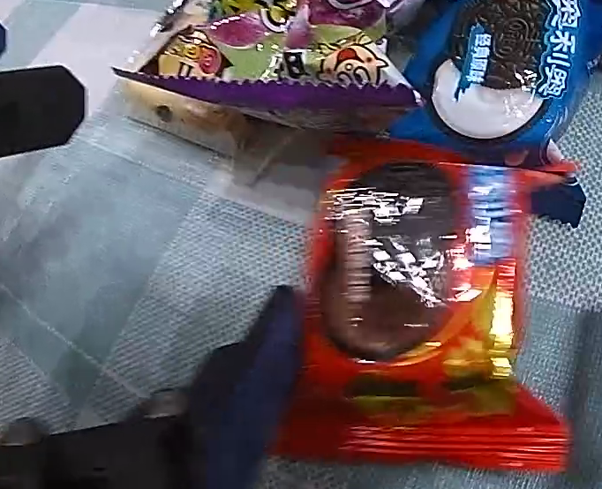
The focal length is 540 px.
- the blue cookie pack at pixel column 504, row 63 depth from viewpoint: 12.2 cm
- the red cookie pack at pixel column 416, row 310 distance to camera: 10.4 cm
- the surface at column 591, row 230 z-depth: 12.6 cm
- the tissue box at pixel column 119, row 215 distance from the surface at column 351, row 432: not found
